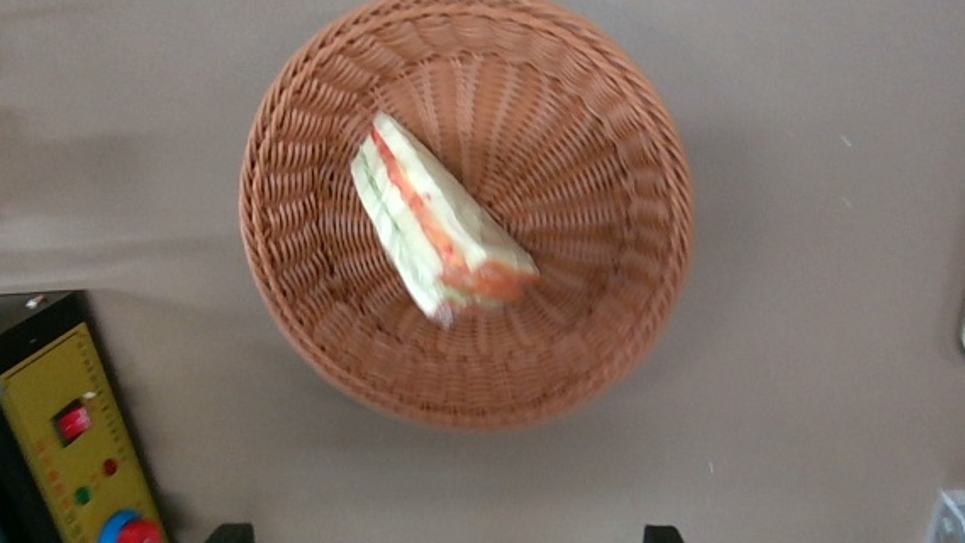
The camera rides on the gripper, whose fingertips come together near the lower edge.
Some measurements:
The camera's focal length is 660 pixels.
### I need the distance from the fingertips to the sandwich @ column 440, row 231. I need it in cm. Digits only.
23.3

